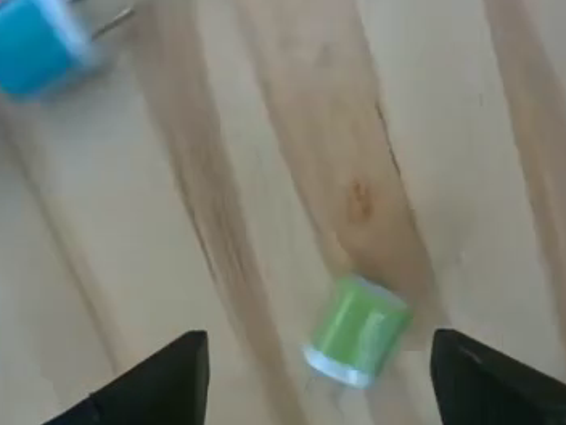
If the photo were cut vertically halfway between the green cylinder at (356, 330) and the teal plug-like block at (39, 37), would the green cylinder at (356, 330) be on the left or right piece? Right
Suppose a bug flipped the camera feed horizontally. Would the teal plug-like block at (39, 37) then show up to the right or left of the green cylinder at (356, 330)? Right
